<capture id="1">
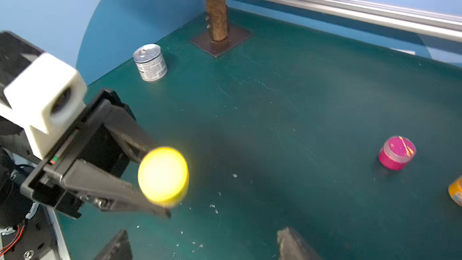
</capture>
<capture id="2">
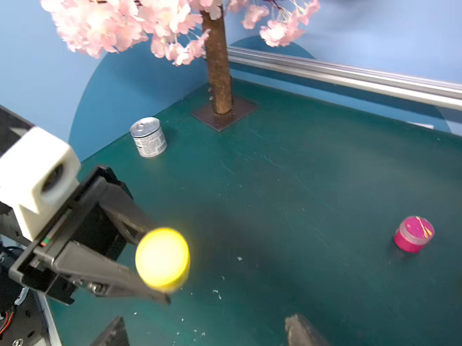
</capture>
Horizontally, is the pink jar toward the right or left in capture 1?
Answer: right
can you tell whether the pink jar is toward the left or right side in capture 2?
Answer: right
